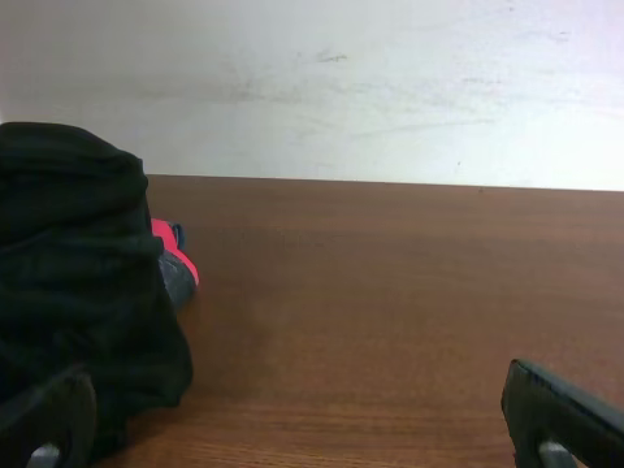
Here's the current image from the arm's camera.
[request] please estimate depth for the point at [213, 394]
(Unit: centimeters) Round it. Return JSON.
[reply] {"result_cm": 29}
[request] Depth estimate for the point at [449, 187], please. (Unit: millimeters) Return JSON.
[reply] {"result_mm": 605}
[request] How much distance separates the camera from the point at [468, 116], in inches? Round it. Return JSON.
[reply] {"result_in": 22}
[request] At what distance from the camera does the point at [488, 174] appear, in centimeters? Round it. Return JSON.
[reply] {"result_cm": 61}
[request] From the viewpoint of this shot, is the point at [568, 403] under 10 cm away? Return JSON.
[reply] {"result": true}
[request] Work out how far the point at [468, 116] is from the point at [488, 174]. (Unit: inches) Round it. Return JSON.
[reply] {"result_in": 4}
